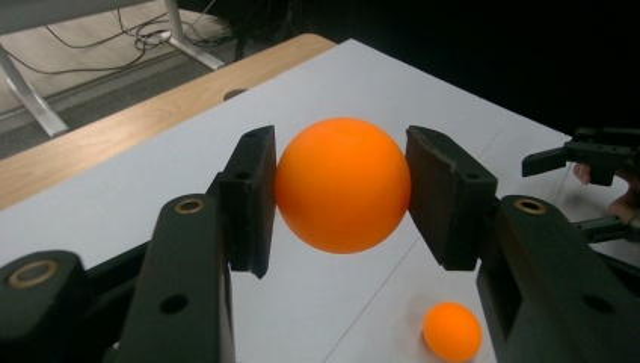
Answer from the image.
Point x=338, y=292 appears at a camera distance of 27.4 cm.
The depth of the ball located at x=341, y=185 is 8.8 cm.
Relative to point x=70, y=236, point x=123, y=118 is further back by 15.0 cm.
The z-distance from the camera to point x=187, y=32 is 207.0 cm.
